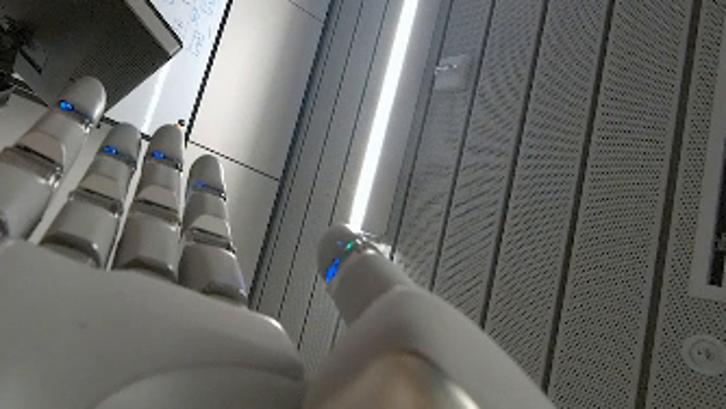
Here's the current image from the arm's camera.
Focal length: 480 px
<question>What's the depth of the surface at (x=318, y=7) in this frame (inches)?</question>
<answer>about 105.6 inches</answer>
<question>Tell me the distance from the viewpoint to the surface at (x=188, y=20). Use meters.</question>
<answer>about 1.917 meters</answer>
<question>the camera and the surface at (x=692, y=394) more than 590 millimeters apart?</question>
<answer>yes</answer>
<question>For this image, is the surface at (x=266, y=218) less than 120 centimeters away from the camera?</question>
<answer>no</answer>
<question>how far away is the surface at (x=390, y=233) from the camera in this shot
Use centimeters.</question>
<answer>about 193.3 centimeters</answer>
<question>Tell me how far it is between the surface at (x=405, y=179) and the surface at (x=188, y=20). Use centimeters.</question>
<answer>about 109.9 centimeters</answer>
